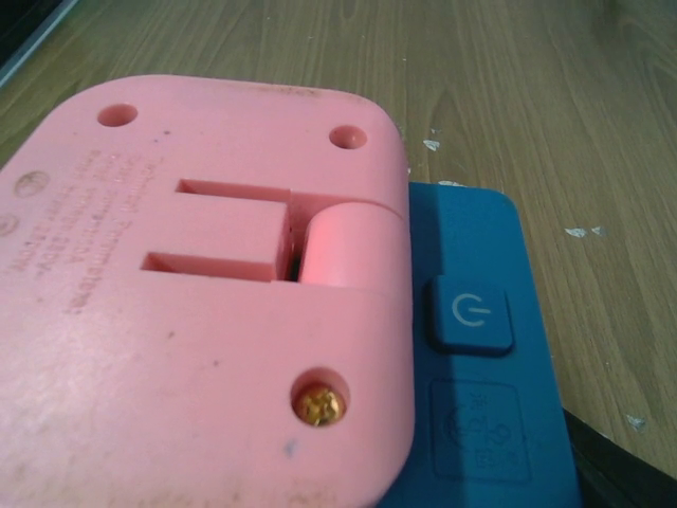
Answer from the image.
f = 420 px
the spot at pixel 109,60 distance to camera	10 inches
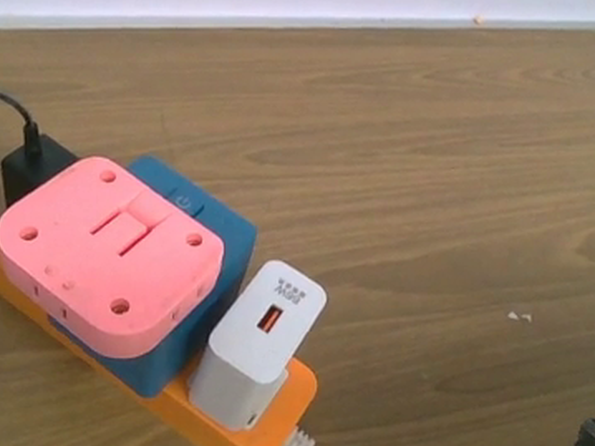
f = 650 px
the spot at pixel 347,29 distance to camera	20 inches
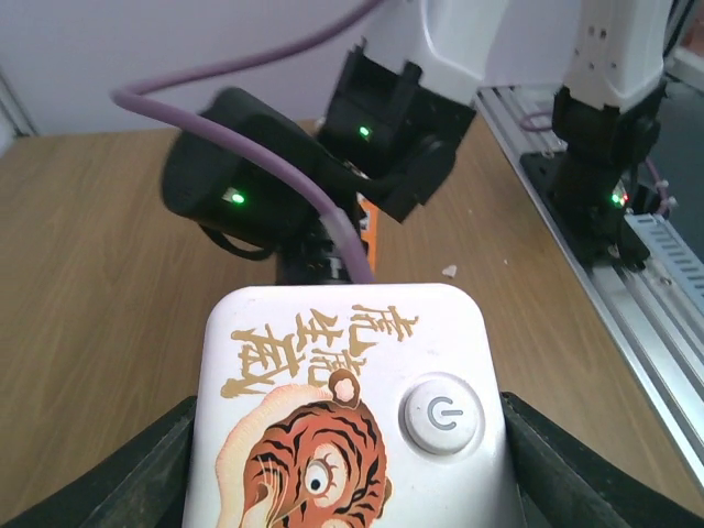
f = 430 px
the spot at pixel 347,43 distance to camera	25 inches
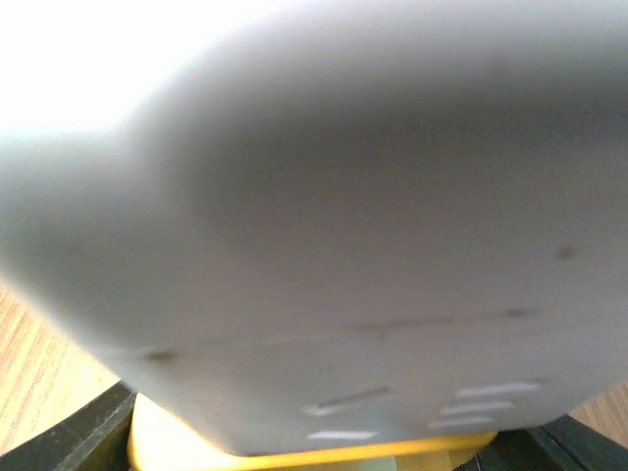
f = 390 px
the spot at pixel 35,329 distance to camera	6 inches
